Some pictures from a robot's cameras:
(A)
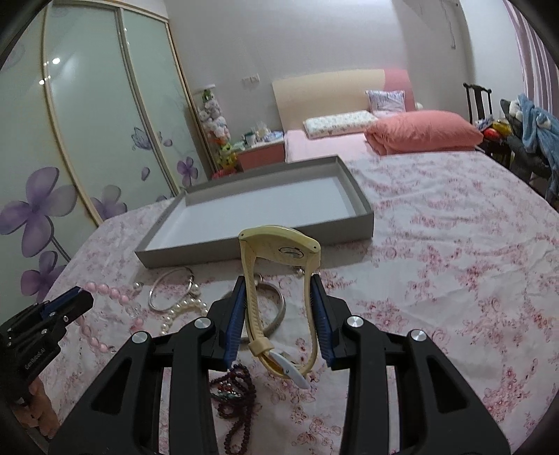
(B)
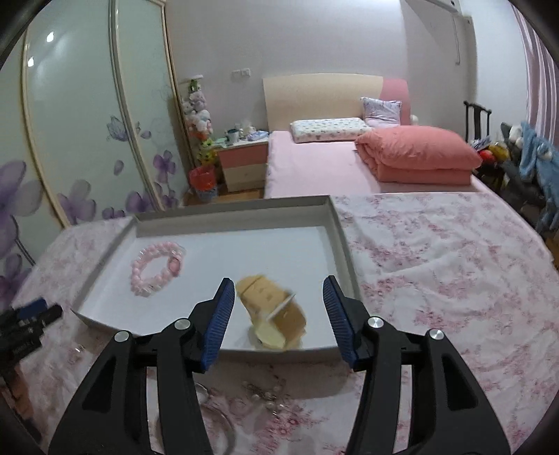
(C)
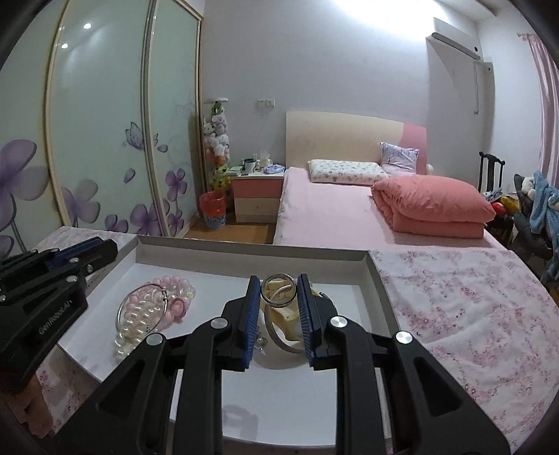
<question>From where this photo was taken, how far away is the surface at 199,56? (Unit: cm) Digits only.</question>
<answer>158.5</answer>
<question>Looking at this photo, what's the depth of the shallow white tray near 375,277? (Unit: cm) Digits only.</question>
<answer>21.8</answer>
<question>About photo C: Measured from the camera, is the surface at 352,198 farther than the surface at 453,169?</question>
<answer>No</answer>
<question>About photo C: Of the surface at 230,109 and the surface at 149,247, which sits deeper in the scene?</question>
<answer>surface at 230,109</answer>
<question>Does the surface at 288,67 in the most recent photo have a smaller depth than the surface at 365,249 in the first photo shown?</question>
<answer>No</answer>
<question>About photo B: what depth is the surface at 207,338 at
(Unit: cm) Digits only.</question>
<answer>7.0</answer>
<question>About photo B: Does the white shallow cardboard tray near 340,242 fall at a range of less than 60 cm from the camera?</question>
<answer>Yes</answer>
